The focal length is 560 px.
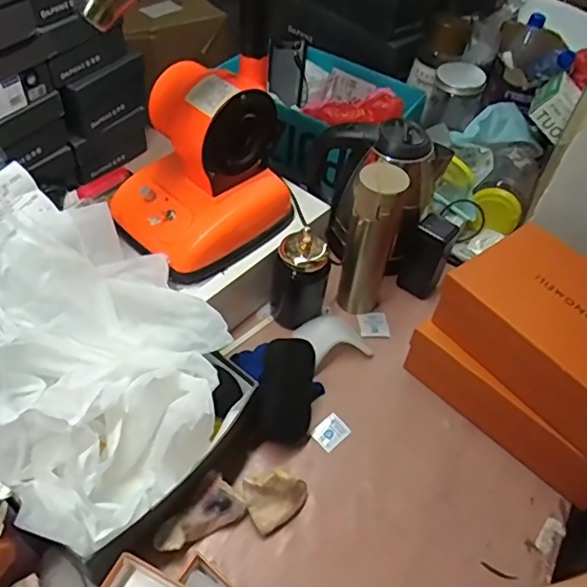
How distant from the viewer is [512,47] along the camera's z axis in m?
1.05

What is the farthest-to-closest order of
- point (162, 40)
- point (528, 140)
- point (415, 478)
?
point (162, 40)
point (528, 140)
point (415, 478)

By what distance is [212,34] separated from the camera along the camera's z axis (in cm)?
139.0

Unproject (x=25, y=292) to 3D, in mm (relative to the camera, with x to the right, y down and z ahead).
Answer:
(-298, -1, 618)

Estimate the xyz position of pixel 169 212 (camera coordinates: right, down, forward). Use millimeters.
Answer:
(-159, -103, 708)

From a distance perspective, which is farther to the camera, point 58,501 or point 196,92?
point 196,92

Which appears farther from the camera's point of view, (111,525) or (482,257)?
(482,257)

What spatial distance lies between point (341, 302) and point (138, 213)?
0.33 meters

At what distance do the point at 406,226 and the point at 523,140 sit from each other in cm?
37.4

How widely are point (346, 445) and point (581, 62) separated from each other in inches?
34.05

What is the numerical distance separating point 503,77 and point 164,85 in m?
0.70

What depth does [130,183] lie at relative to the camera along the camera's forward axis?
2.436 feet

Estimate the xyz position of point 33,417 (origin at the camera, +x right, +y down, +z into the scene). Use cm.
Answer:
(-23.7, 11.3, 50.6)

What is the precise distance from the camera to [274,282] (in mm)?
828

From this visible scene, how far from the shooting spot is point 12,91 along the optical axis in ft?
2.57

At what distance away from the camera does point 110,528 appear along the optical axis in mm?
488

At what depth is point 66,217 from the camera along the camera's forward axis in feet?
2.21

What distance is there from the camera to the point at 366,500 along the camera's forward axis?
669 millimetres

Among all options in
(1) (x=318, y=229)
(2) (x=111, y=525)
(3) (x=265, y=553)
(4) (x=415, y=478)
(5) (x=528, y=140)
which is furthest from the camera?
(5) (x=528, y=140)

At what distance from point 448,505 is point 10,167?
65.8 cm

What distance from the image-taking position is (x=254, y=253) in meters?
0.79

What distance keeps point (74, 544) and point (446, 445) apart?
0.45 meters
